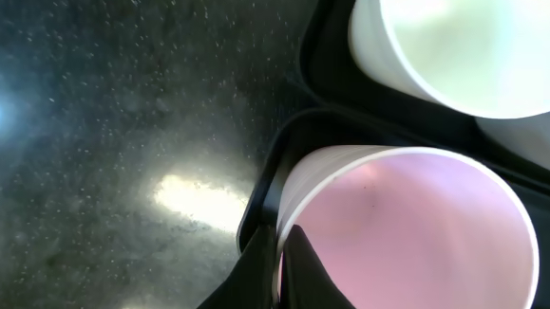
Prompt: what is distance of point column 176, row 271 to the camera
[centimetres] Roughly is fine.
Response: 19cm

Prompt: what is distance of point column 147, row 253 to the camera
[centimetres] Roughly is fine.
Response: 19cm

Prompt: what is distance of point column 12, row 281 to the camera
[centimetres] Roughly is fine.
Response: 19cm

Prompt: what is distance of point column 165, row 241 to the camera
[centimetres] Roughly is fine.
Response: 19cm

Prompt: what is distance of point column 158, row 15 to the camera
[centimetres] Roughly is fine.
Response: 17cm

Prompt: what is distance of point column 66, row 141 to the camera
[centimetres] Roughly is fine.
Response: 18cm

